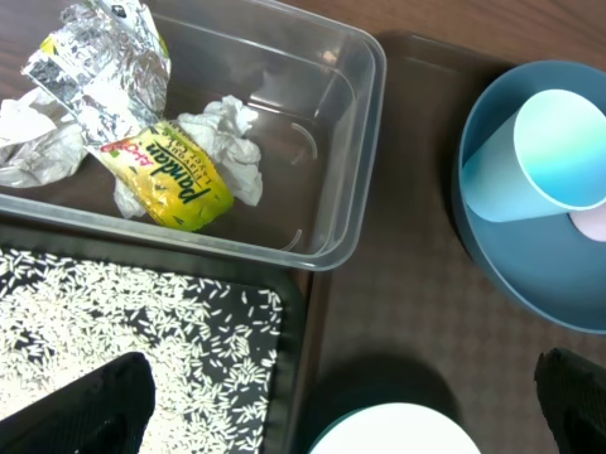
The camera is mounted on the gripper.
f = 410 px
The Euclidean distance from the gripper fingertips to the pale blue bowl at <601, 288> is 301 millimetres.
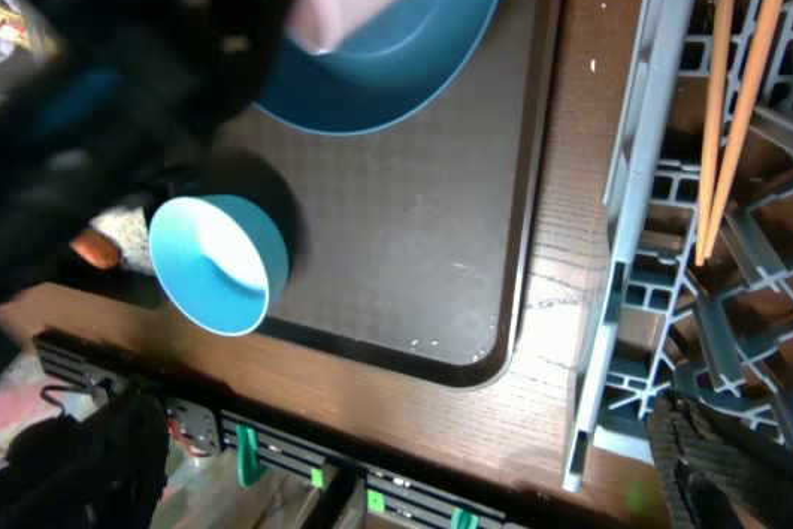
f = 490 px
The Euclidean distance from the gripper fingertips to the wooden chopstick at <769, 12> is 245 millimetres.
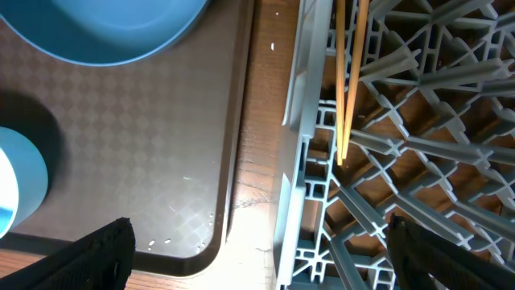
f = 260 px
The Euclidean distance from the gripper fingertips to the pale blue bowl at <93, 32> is 253 millimetres.
